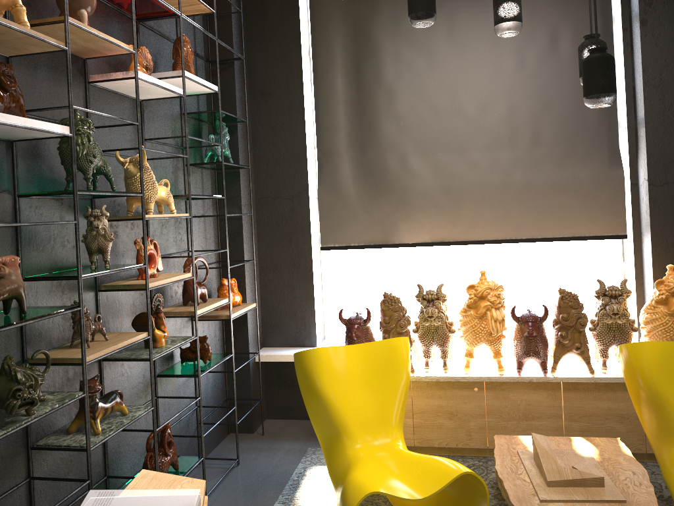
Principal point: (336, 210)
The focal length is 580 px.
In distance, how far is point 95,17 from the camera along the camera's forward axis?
2.91 metres

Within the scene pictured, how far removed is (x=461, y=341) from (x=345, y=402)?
167 cm

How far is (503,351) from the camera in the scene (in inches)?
160

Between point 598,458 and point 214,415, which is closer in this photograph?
point 598,458

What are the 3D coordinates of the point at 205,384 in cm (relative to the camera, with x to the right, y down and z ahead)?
(-89, 117, 394)

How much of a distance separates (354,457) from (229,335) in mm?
1708

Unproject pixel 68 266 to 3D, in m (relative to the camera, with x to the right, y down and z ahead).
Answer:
(-1.21, 0.25, 2.62)

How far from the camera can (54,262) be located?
253 cm

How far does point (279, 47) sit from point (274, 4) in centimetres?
33

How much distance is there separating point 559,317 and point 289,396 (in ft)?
7.02

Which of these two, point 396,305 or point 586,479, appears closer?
point 586,479

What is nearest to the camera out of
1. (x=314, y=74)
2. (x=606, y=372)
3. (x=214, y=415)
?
(x=606, y=372)

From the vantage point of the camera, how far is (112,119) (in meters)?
3.01

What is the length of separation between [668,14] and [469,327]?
7.83ft

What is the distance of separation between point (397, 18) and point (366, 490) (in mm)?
3216

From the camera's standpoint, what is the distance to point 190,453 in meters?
3.67

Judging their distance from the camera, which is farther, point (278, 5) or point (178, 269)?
point (278, 5)

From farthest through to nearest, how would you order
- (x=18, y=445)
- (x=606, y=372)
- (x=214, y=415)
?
(x=214, y=415), (x=606, y=372), (x=18, y=445)

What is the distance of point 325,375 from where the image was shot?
9.81 ft

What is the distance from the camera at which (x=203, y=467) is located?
128 inches

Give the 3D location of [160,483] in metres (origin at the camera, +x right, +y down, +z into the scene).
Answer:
(-0.67, 1.03, 2.21)

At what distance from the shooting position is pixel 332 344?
4.53m

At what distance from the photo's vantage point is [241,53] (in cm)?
443
